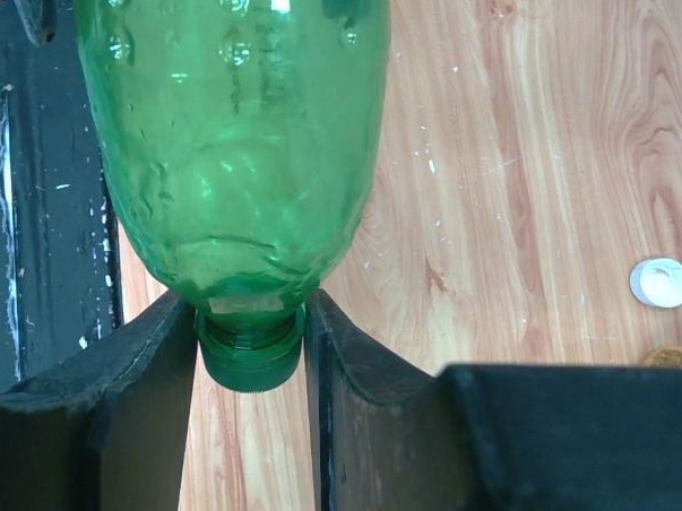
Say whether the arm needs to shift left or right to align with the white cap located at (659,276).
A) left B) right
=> B
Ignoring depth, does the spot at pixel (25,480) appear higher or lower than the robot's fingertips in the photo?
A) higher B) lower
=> B
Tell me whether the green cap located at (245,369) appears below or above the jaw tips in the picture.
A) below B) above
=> A
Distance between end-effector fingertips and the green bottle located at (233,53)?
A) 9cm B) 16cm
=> A
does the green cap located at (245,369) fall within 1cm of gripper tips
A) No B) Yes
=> A
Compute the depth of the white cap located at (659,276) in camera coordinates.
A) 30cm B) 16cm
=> A
